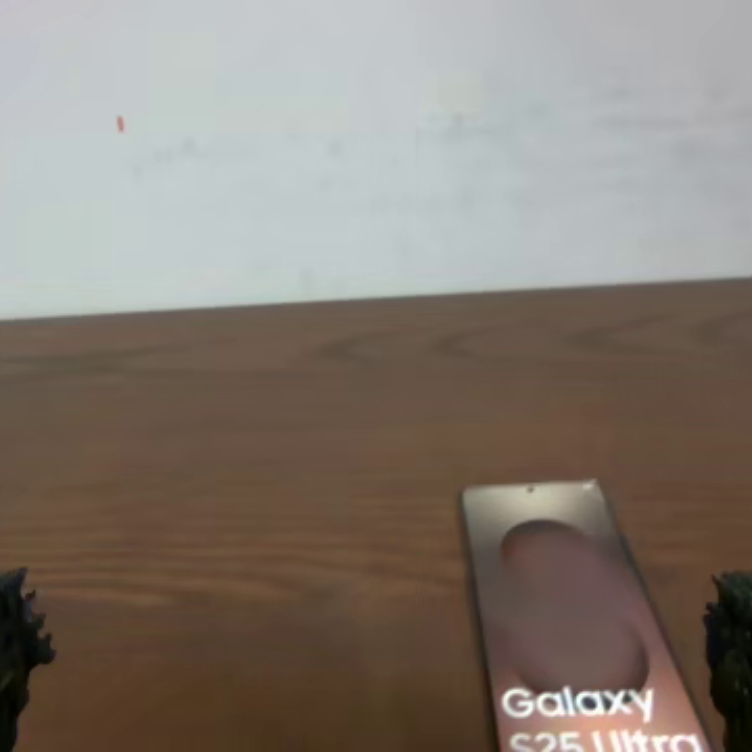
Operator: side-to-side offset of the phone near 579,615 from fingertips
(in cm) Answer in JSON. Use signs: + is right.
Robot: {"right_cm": 9.8}
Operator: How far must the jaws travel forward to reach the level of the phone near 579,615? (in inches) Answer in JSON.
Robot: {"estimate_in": 5.8}
